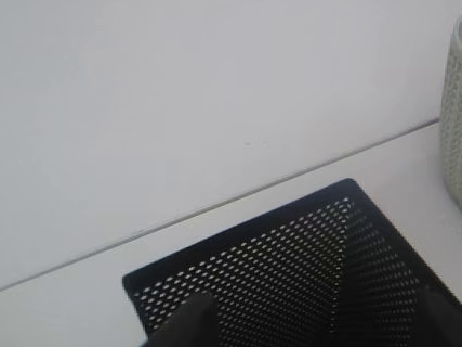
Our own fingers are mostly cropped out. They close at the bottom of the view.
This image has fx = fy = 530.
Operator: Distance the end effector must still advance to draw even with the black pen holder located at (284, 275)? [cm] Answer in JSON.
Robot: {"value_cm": 5}
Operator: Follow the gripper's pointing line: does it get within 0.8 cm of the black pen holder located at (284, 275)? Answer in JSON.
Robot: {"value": false}
